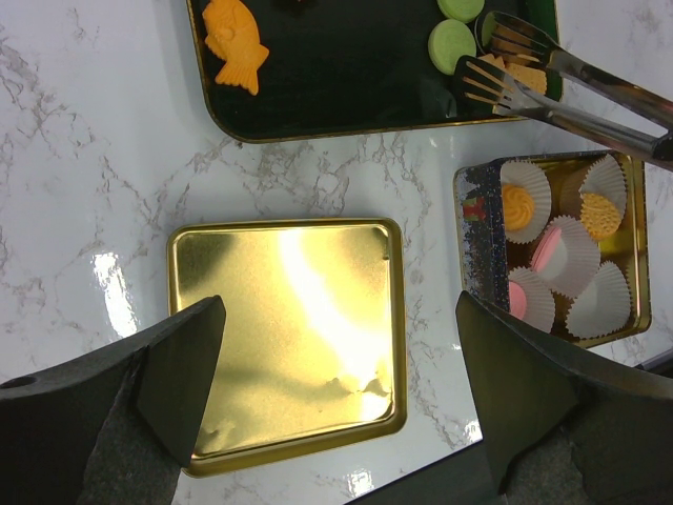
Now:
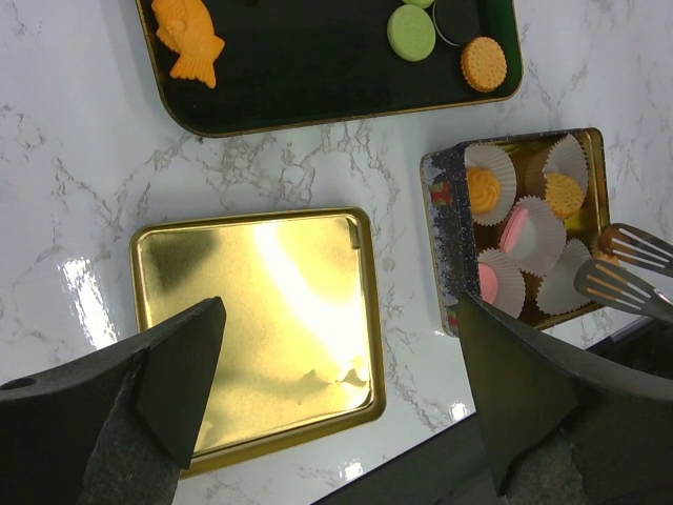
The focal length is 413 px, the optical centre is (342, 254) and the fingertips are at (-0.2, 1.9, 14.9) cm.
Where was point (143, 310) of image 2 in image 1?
[175, 308]
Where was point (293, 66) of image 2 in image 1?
[334, 77]
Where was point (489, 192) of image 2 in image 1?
[523, 209]
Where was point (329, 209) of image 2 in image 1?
[361, 219]
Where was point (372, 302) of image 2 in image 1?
[399, 313]
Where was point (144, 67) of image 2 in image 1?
[191, 73]
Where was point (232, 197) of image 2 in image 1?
[267, 202]
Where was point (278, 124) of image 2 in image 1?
[315, 133]
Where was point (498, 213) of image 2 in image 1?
[531, 231]
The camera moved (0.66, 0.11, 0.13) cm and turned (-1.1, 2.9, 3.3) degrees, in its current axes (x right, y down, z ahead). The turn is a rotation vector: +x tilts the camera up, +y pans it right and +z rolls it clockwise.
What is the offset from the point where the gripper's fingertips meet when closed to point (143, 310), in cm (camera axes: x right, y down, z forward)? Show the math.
Same point in image 1: (175, 308)
Lens distortion: small
Corrected for the turn = (175, 308) rotated by (1.1, -2.9, -3.3) degrees = (154, 311)
Parallax in x = 154 − 143 = 11 px
Pixels from centre = 154 − 342 = -188 px
Depth = (focal length × move right − pixels from centre × move ahead) / parallax = (413 × 0.66 − (-188) × 0.13) / 11 = (272.58 − (-24.44)) / 11 = 297.02 / 11 = 27.0 cm
Right of the camera = (x − centre x) × depth / focal length = (143 − 342) × 27.0 / 413 = -13.0 cm
Down from the camera = (y − centre y) × depth / focal length = (310 − 254) × 27.0 / 413 = 3.7 cm
Offset = (right, down, depth) − fingertips = (-13.0, 3.7, 27.0) − (-0.2, 1.9, 14.9) = (-12.8, 1.8, 12.1) cm
Between the fingers? no
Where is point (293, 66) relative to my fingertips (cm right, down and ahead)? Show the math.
Same point in image 1: (334, 77)
Lens distortion: small
Corrected for the turn = (334, 77) rotated by (1.1, -2.9, -3.3) degrees = (302, 68)
Parallax in x = 302 − 293 = 9 px, too small to triangulate
Depth ≈ 30.8 cm
Right of the camera = (x − centre x) × depth / focal length = (293 − 342) × 30.8 / 413 = -3.7 cm
Down from the camera = (y − centre y) × depth / focal length = (66 − 254) × 30.8 / 413 = -14.0 cm
Offset = (right, down, depth) − fingertips = (-3.7, -14.0, 30.8) − (-0.2, 1.9, 14.9) = (-3.5, -15.9, 15.9) cm
Between the fingers? no
